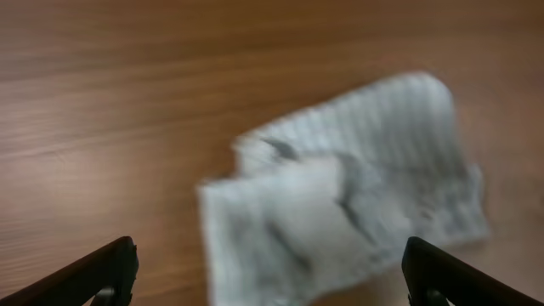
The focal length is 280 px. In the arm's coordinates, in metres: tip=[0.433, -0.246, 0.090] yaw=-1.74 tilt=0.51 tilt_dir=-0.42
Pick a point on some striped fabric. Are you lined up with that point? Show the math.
Striped fabric: pixel (355, 179)
Going straight down, the gripper lands at: (251, 207)
Error right in the picture ≈ 0.077 m
Error up in the picture ≈ 0.019 m
Picture right, in the arm's axes = (cos(yaw), sin(yaw)) = (cos(-1.74), sin(-1.74)) = (-0.168, -0.986)
Picture up, in the arm's axes = (-sin(yaw), cos(yaw)) = (0.986, -0.168)
Move = error right · picture right + error up · picture up = 0.077 · (-0.168, -0.986) + 0.019 · (0.986, -0.168) = (0.006, -0.079) m
Goal = tip + move = (0.433, -0.246) + (0.006, -0.079) = (0.439, -0.325) m
Distance to move = √(0.006² + (-0.079)²) = 0.079 m
Lined up (within 0.02 m)? 0.079 ≥ 0.02, so no
